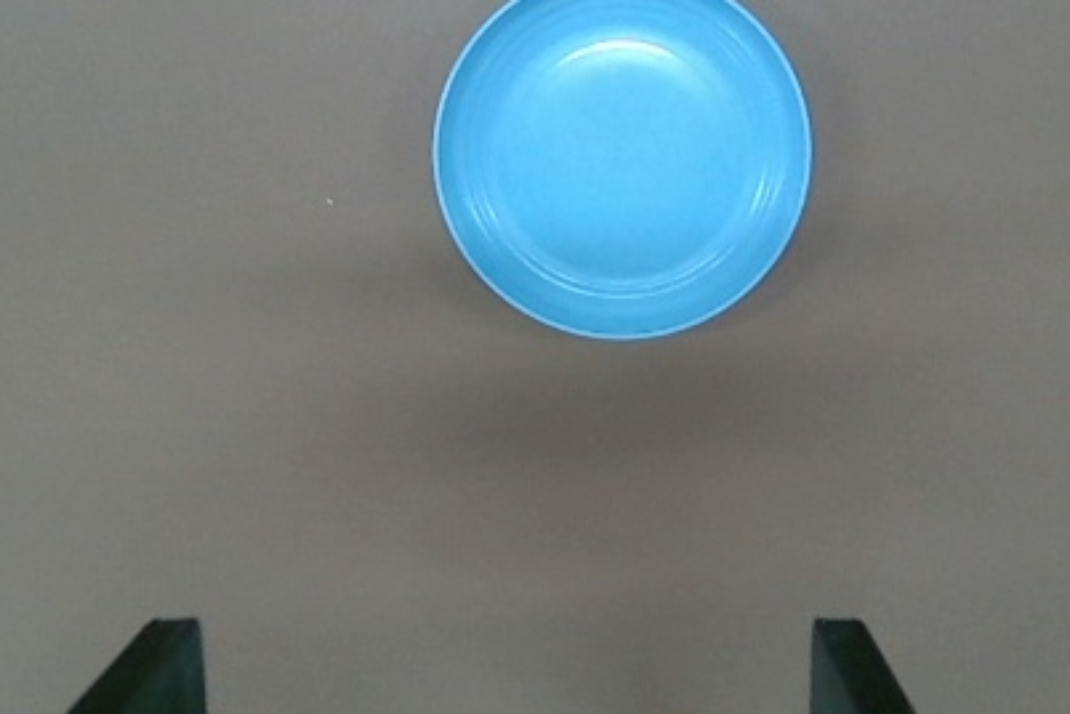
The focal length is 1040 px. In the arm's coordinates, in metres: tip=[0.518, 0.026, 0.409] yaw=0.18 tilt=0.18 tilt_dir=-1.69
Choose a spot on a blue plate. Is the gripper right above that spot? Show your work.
Blue plate: at (624, 118)
Going straight down, the gripper lands at: (594, 173)
Offset right in the image ~ 0.017 m
Offset up in the image ~ 0.030 m
Image right, in the arm's axes = (cos(yaw), sin(yaw)) = (cos(0.18), sin(0.18)) = (0.984, 0.179)
Image up, in the arm's axes = (-sin(yaw), cos(yaw)) = (-0.179, 0.984)
Move = offset right * image right + offset up * image up = 0.017 * (0.984, 0.179) + 0.030 * (-0.179, 0.984) = (0.011, 0.033) m
Target = tip + move = (0.518, 0.026) + (0.011, 0.033) = (0.529, 0.059) m
Distance to move = sqrt(0.011**2 + 0.033**2) = 0.035 m
Lined up (within 0.02 m)? 0.035 >= 0.02, so no
